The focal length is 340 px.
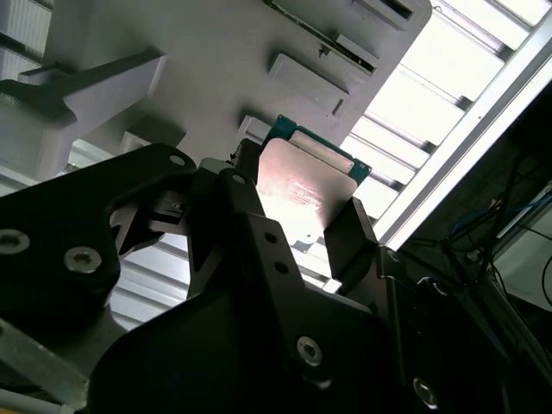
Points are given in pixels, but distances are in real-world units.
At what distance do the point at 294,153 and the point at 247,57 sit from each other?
0.414ft

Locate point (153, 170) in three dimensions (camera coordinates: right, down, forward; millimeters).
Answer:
(-34, -10, 97)

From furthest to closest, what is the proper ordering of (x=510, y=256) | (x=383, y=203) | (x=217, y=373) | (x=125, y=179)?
(x=510, y=256) → (x=383, y=203) → (x=125, y=179) → (x=217, y=373)

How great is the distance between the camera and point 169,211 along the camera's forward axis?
10.8 centimetres

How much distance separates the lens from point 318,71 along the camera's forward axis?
23.6 centimetres

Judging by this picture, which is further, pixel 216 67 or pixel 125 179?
pixel 216 67

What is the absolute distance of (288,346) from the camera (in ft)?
0.201

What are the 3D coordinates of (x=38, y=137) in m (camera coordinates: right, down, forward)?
(-0.085, -0.024, 0.121)

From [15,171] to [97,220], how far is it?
0.083 m

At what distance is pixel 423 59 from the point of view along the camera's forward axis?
23.7 centimetres

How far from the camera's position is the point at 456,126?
261mm

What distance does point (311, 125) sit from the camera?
257 millimetres

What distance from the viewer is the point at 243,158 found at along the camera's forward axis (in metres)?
0.132

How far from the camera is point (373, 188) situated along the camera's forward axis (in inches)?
11.47

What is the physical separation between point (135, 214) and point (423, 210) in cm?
26.2

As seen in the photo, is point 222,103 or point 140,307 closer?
point 222,103

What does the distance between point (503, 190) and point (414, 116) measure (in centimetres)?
118.1

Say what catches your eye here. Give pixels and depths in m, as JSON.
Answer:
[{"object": "cpu", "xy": [306, 185], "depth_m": 0.147}]
